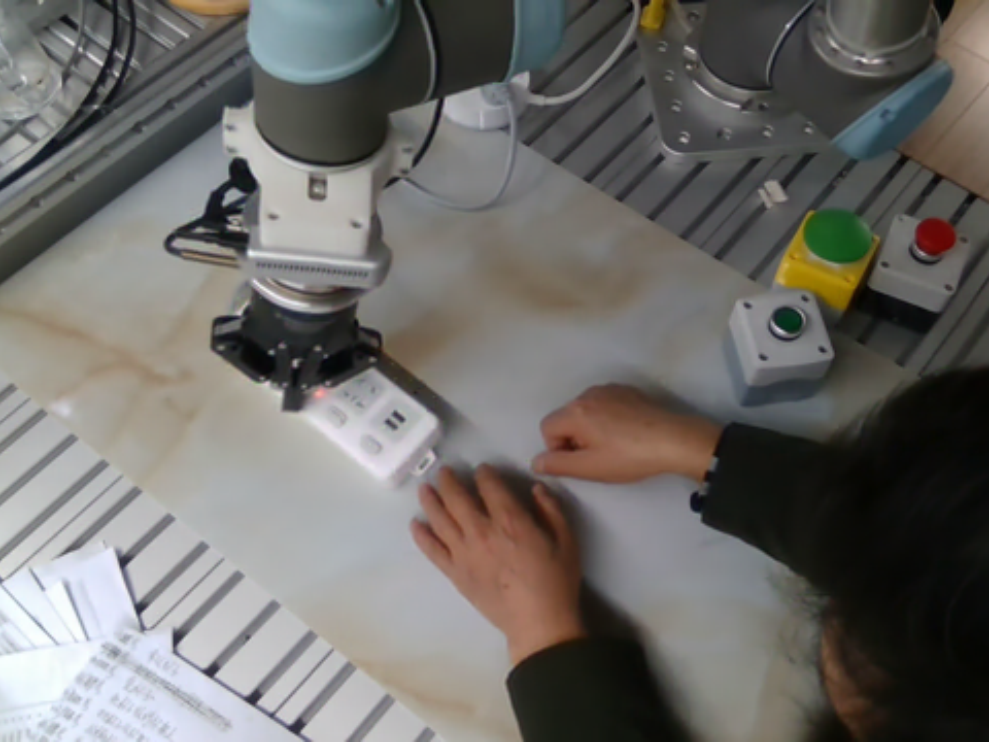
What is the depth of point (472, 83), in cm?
56.3
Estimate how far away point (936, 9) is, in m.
0.775
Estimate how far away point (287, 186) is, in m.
0.553
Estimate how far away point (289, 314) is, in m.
0.647
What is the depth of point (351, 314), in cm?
67.2
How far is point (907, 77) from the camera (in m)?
0.826
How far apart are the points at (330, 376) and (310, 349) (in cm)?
4.3
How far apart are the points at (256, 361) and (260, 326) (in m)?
0.042
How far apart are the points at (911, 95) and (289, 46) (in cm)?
57.4
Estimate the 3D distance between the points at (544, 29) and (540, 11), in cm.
1.1
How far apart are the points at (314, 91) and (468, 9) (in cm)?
10.1
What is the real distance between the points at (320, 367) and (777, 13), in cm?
53.9
